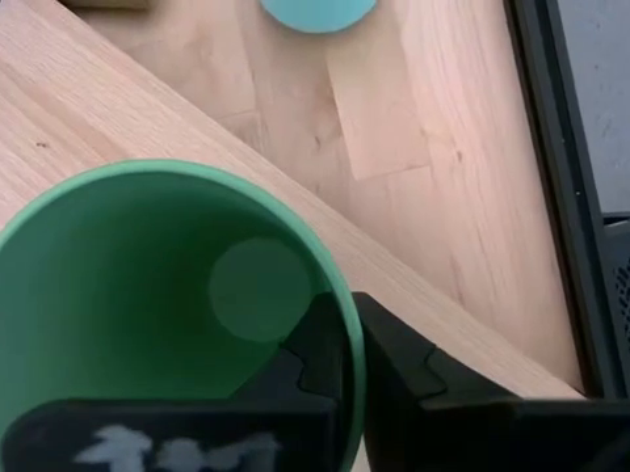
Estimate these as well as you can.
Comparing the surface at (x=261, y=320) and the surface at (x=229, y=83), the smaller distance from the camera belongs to the surface at (x=261, y=320).
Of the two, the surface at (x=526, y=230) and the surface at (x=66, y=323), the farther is the surface at (x=526, y=230).
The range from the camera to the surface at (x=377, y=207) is 270 millimeters.
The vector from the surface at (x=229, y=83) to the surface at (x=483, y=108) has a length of 159 millimeters.
